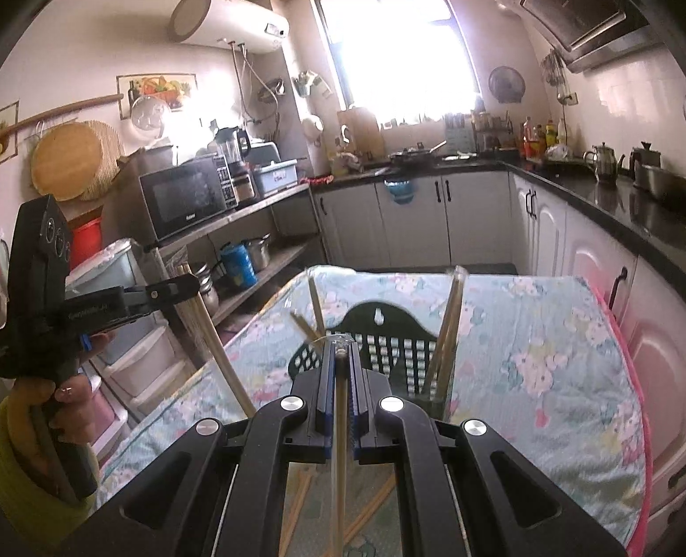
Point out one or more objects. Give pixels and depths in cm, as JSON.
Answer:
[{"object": "floral-clothed counter", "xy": [541, 347], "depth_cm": 34.2}, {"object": "dark slotted holder", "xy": [387, 343], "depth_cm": 30.5}]

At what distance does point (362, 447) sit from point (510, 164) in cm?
156.2

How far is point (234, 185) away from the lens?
1.203 metres

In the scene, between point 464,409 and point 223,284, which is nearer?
point 464,409

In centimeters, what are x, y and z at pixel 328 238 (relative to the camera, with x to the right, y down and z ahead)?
(-10.2, -28.2, 189.7)

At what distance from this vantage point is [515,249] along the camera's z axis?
1373 millimetres

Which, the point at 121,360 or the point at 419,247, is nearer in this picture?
the point at 121,360

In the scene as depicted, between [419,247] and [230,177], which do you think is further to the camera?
[419,247]

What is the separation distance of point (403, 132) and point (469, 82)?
73.0 cm

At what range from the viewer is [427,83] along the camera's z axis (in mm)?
1672

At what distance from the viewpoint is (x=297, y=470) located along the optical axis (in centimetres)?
27.2

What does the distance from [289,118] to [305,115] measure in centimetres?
13.4

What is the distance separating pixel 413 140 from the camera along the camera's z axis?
1870 millimetres

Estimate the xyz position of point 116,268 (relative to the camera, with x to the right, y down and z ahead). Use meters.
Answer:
(-0.758, -0.038, 0.672)

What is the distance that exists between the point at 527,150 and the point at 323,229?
1514 mm

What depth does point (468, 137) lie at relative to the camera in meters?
1.677

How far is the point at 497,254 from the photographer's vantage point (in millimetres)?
1514

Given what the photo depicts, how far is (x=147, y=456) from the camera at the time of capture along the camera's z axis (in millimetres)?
290
